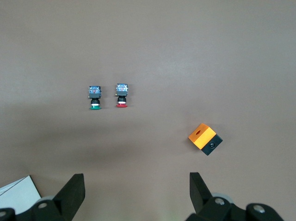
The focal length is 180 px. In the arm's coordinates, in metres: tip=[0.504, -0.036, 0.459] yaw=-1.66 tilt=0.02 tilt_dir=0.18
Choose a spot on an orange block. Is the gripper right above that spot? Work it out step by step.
Orange block: at (204, 138)
Going straight down, the gripper lands at: (145, 115)
Error right in the picture ≈ 0.190 m
Error up in the picture ≈ -0.067 m
Picture right, in the arm's axes = (cos(yaw), sin(yaw)) = (cos(-1.66), sin(-1.66)) = (-0.089, -0.996)
Picture up, in the arm's axes = (-sin(yaw), cos(yaw)) = (0.996, -0.089)
Move = error right × picture right + error up × picture up = 0.190 × (-0.089, -0.996) + (-0.067) × (0.996, -0.089) = (-0.084, -0.183) m
Goal = tip + move = (0.504, -0.036) + (-0.084, -0.183) = (0.420, -0.219) m
Distance to move = √((-0.084)² + (-0.183)²) = 0.201 m
Lined up (within 0.02 m)? 0.201 ≥ 0.02, so no
